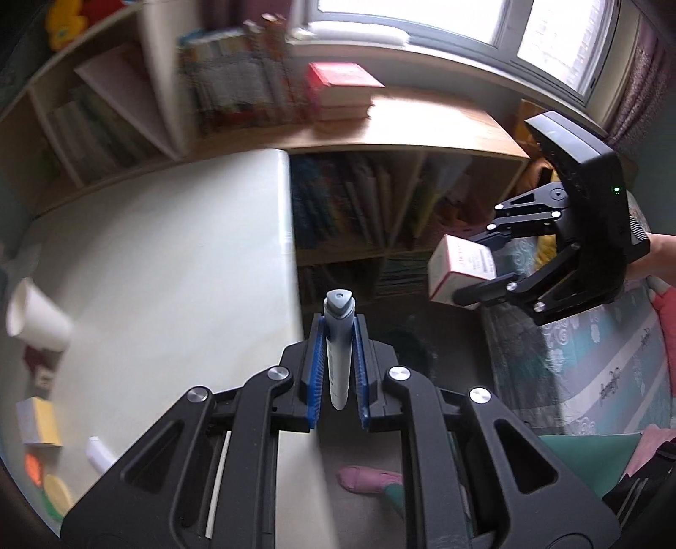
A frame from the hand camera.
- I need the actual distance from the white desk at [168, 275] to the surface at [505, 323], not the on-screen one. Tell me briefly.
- ~34.8 inches
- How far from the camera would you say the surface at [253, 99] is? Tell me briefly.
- Estimated at 13.6 inches.
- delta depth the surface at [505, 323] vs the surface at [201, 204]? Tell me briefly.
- 16.7 inches, approximately.
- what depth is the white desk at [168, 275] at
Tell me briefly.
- Around 9.3 inches.
